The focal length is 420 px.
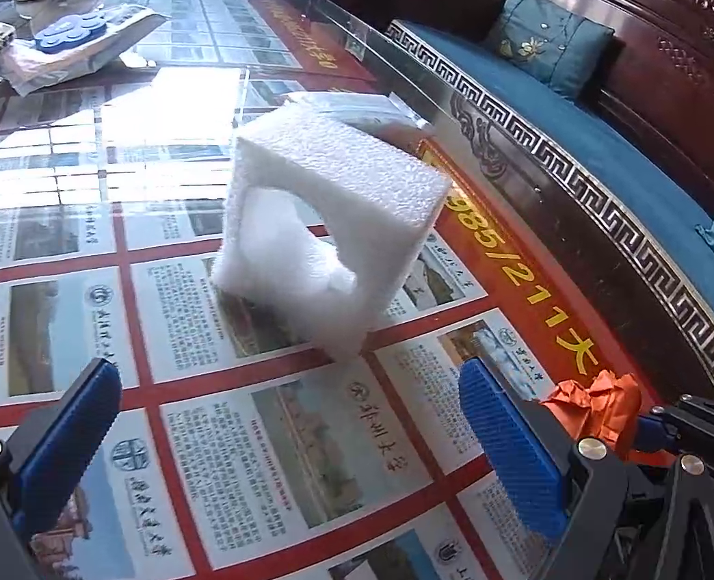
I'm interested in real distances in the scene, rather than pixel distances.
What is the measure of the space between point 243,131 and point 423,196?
73 millimetres

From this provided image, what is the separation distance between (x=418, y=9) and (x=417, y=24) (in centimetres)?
7.0

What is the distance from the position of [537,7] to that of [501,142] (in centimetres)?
122.4

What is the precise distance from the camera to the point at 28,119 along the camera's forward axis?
24.5 cm

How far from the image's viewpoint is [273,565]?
12.7 centimetres

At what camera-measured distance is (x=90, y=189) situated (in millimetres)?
218

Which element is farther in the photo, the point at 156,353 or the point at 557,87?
the point at 557,87

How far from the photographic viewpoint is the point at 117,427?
14.0 cm

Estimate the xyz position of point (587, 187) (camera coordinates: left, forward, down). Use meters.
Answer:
(-0.484, 0.759, -0.194)

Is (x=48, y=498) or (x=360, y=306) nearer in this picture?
(x=48, y=498)

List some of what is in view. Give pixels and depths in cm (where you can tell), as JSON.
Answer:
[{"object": "white foam block", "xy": [329, 232]}, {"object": "blue lid", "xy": [74, 37], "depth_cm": 29.0}]

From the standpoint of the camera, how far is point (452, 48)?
117.1 cm

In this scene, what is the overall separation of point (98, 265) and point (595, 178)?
869 mm

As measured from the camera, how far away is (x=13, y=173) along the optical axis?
20.3 centimetres

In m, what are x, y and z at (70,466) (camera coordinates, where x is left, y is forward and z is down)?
(0.061, 0.071, 0.042)

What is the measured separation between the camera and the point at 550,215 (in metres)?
0.371

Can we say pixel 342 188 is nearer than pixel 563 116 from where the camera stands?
Yes

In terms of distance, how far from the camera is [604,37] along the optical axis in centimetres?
103.9
